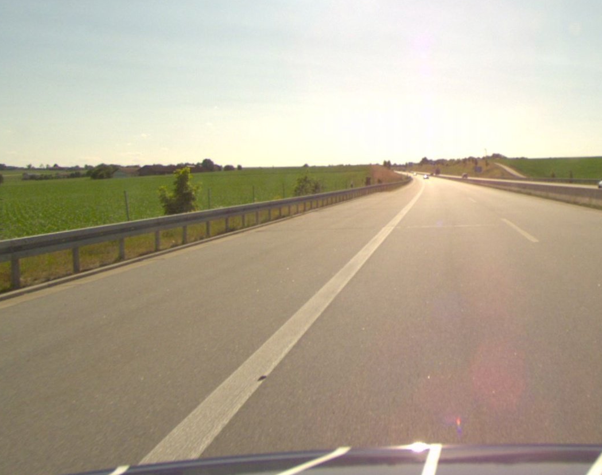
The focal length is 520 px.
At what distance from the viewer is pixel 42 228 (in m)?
60.1

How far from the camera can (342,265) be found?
10169mm

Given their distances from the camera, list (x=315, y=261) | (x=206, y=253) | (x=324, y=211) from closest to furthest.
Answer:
(x=315, y=261) → (x=206, y=253) → (x=324, y=211)

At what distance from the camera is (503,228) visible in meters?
14.6

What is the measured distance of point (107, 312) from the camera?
25.8 feet

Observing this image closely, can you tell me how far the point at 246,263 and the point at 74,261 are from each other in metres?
3.76

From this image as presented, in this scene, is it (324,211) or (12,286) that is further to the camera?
(324,211)

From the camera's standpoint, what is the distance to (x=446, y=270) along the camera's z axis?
877 cm

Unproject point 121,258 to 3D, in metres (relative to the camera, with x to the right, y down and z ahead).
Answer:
(-3.37, 0.35, 11.82)

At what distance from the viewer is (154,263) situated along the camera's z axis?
12447mm

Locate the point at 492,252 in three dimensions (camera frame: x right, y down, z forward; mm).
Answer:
(3991, 343, 10365)

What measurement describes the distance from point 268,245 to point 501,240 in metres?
5.88

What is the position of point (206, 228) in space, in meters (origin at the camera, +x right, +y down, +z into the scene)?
(-2.73, -0.34, 17.92)

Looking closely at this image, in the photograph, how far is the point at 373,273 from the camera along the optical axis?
29.7ft

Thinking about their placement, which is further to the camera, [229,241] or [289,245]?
[229,241]

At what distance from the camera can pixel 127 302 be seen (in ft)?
27.3

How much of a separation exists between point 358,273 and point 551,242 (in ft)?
16.9

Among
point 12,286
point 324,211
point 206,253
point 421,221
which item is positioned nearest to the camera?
point 12,286

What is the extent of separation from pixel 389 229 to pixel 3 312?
400 inches

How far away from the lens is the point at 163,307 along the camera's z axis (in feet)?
25.9

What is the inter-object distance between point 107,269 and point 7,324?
3794 mm

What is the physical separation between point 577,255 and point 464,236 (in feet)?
13.1
